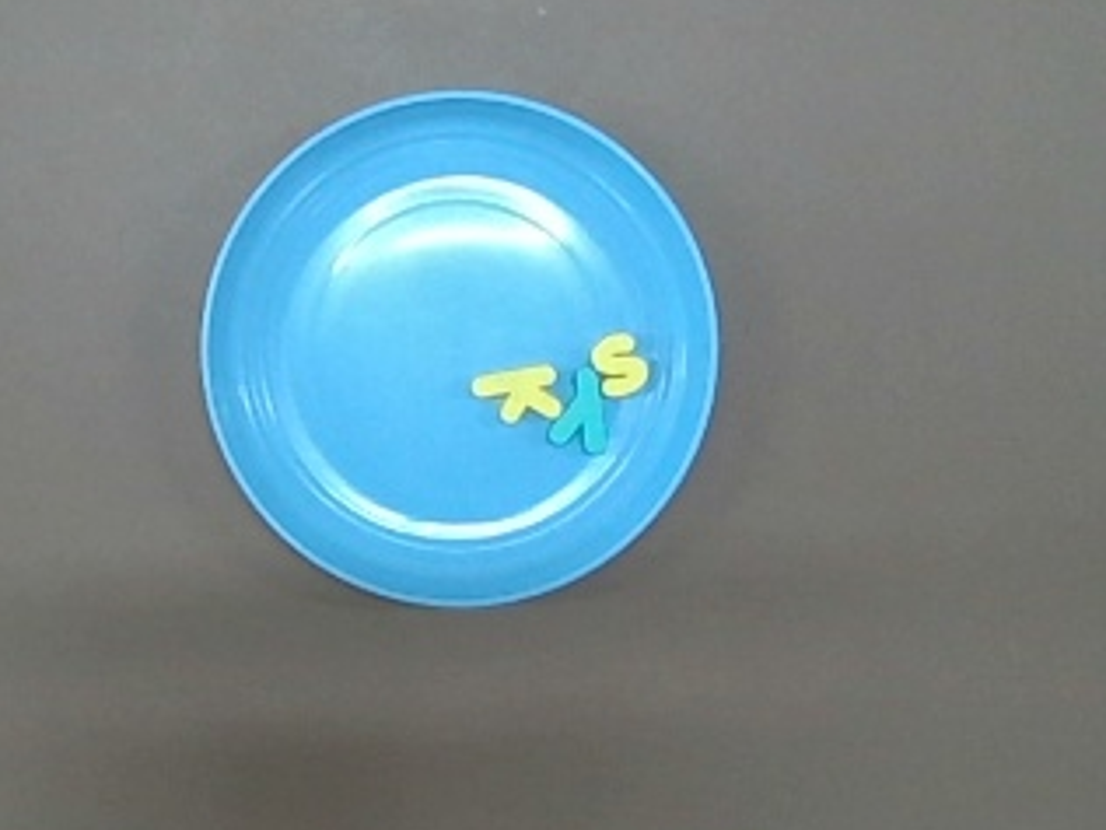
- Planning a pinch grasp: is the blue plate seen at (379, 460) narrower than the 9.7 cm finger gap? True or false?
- false
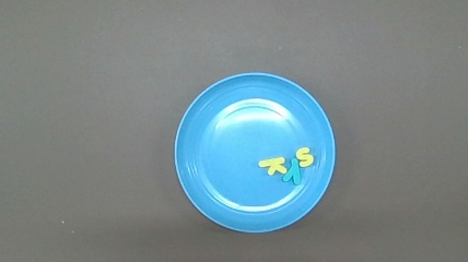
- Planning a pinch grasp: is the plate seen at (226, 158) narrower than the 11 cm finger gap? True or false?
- false
